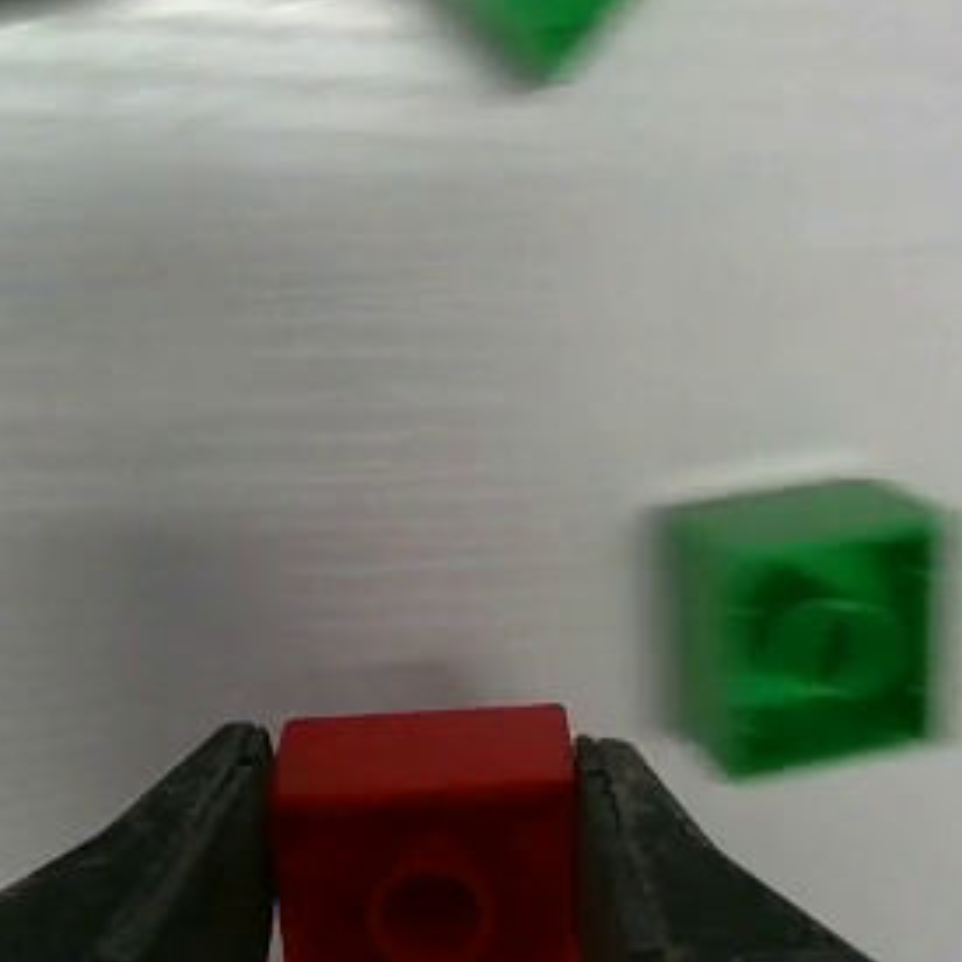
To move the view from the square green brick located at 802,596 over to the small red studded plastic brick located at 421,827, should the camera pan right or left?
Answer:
Left.
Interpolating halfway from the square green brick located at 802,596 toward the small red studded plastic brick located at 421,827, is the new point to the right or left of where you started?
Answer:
Left.
